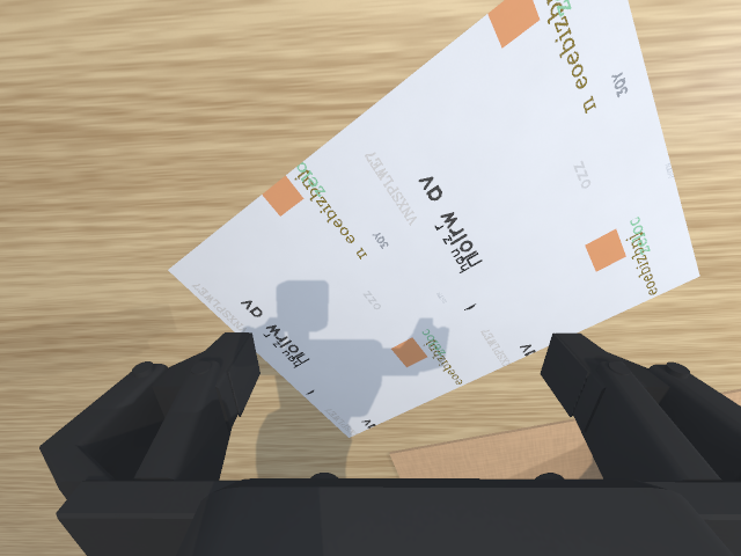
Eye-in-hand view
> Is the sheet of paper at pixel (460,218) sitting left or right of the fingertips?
Right.
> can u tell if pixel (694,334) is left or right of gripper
Right.
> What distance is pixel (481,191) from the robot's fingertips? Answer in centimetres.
12.8 cm.
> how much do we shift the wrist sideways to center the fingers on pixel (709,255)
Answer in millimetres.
Right by 212 mm.
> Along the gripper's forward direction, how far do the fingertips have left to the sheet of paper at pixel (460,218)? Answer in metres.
0.110 m.
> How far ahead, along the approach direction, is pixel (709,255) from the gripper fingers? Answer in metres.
0.108 m.
